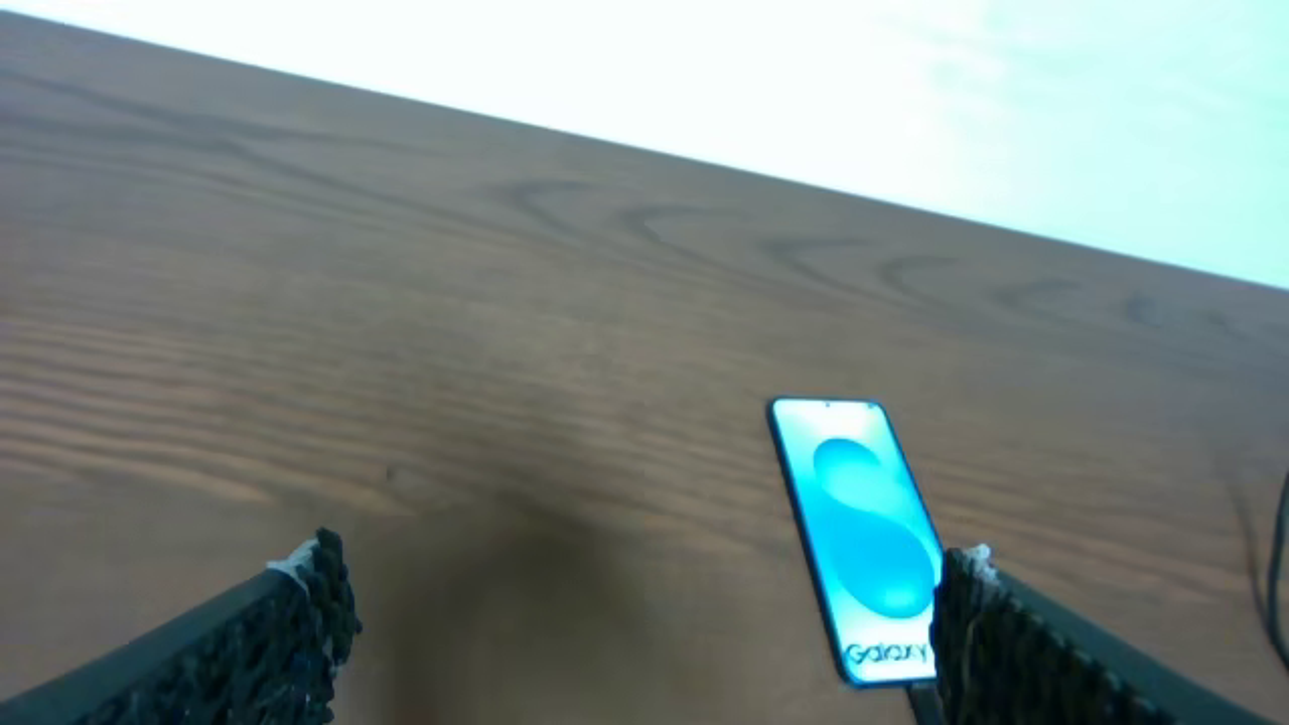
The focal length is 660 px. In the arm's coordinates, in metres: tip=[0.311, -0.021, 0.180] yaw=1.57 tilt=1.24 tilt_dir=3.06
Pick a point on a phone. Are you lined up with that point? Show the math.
Phone: pixel (865, 532)
Where the gripper would land if lowered straight down: below the image
Offset right in the image ≈ 0.155 m
Offset up in the image ≈ 0.128 m
Image right, in the arm's axes = (cos(yaw), sin(yaw)) = (cos(1.57), sin(1.57)) = (0.001, 1.000)
Image up, in the arm's axes = (-sin(yaw), cos(yaw)) = (-1.000, 0.001)
Move = offset right × image right + offset up × image up = 0.155 × (0.001, 1.000) + 0.128 × (-1.000, 0.001) = (-0.128, 0.155) m
Target = tip + move = (0.311, -0.021) + (-0.128, 0.155) = (0.183, 0.134) m
Length of the move = √((-0.128)² + 0.155²) = 0.201 m
Lined up (within 0.02 m)? 0.201 ≥ 0.02, so no
